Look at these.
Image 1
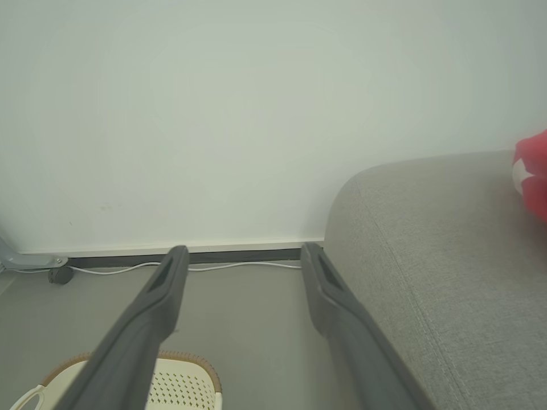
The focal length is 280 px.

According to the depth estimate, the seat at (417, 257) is 12.1 inches from the camera.
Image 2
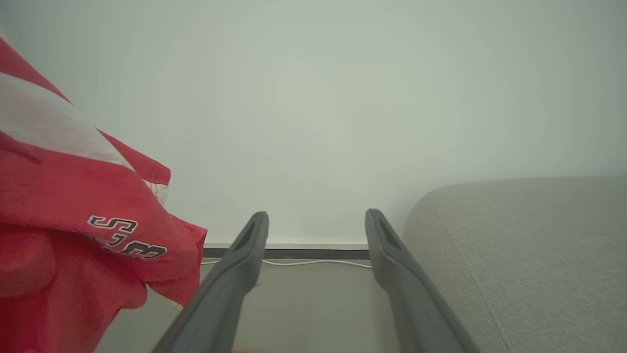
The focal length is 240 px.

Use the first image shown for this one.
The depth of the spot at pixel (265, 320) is 25.3 inches.
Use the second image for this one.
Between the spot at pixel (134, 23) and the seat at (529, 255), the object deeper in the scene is the spot at pixel (134, 23).
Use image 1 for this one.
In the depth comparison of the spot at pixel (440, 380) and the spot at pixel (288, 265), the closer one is the spot at pixel (440, 380).
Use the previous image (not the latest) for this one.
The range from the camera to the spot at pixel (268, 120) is 24.0 inches.
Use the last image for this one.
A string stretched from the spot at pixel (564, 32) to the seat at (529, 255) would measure 17.9 inches.
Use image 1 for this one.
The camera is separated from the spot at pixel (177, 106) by 23.0 inches.
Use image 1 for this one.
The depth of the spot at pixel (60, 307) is 27.3 inches.
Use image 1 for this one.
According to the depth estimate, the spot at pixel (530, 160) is 8.5 inches from the camera.
